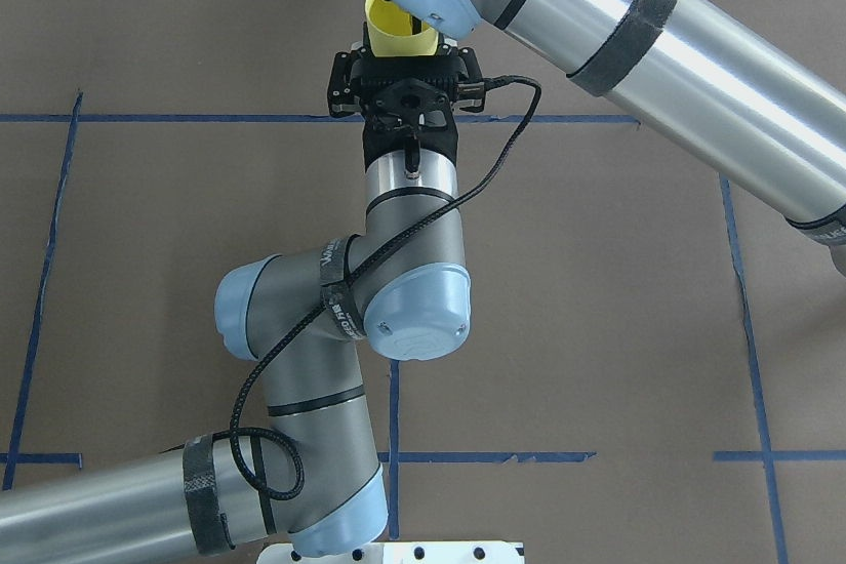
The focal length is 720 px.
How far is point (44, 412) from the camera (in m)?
0.77
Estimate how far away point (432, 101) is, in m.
0.53
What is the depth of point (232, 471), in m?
0.51
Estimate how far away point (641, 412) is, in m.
0.78
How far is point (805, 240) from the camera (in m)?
0.85
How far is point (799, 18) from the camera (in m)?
0.95
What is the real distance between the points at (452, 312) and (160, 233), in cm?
48.2
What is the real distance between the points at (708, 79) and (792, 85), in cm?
4.8
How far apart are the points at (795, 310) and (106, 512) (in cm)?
73.0
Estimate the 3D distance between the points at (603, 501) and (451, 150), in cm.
42.1
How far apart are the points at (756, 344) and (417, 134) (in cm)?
49.7
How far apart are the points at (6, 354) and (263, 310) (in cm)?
43.2
